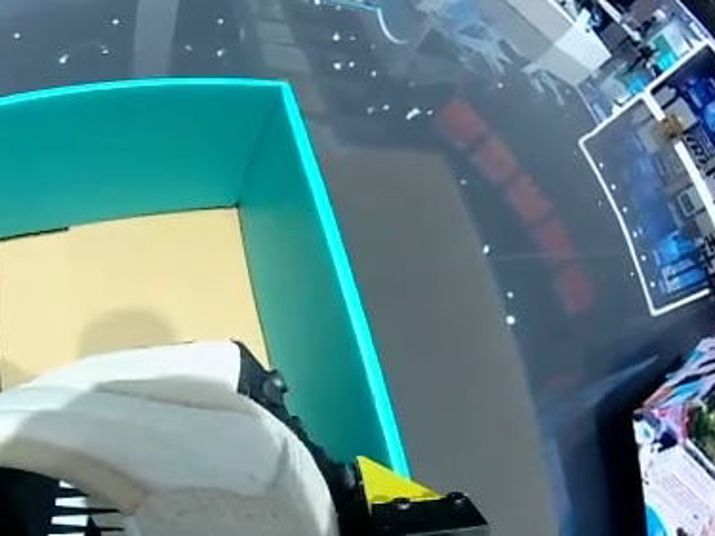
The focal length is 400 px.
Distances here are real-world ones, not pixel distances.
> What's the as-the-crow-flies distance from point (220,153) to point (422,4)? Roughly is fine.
0.75 metres.
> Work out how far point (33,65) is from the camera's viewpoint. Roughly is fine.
0.30 metres.
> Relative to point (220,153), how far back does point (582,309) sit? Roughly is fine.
0.27 metres.
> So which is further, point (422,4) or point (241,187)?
Point (422,4).
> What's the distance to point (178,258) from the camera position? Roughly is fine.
0.29 metres.
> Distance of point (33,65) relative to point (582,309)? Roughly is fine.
0.79 metres.
